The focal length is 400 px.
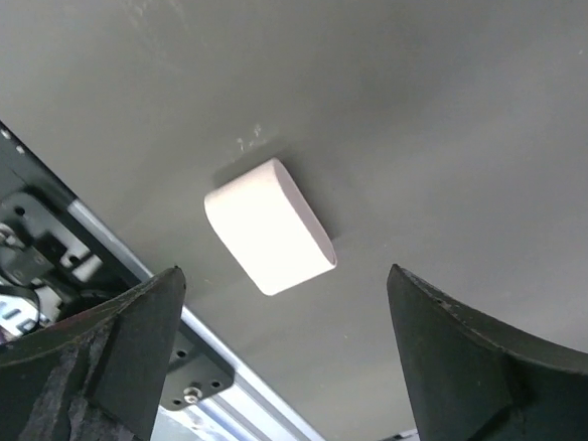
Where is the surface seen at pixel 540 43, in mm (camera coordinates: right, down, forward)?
(118, -84, 187)

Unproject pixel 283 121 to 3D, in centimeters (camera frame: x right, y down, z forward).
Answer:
(-0.6, -5.2, 20.9)

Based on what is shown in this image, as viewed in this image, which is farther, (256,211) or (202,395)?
(202,395)

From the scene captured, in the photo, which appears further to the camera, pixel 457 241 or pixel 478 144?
pixel 457 241

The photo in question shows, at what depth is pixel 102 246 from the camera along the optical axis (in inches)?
9.85

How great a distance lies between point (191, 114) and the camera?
0.208 metres

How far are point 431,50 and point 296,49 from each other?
0.214 ft

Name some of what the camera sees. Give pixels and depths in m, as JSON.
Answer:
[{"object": "small pale rounded block", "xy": [270, 226], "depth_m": 0.205}]

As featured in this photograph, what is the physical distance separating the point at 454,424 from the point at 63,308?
244 mm

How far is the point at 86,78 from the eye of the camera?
0.200 meters

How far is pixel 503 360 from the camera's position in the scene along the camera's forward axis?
0.236 feet

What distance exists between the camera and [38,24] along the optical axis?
0.188 m

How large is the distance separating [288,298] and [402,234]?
8.8cm

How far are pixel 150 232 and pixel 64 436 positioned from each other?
184 mm

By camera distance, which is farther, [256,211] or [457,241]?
[457,241]

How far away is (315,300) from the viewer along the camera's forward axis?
0.889 ft

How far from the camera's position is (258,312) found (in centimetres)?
27.8

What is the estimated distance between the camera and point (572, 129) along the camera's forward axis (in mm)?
207
